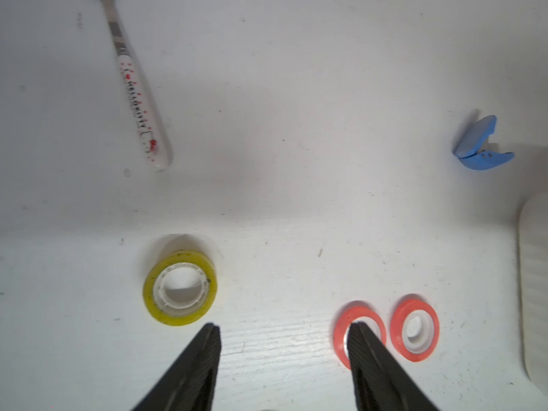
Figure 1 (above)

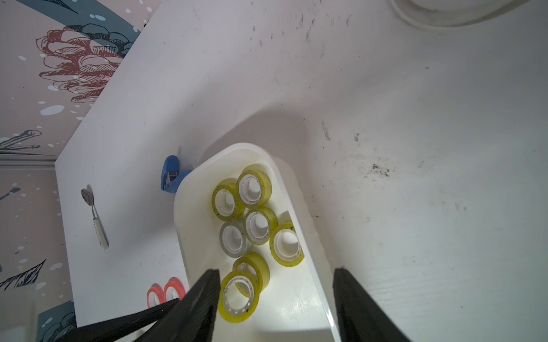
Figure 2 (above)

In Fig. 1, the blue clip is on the right.
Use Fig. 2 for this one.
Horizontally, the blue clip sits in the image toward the left.
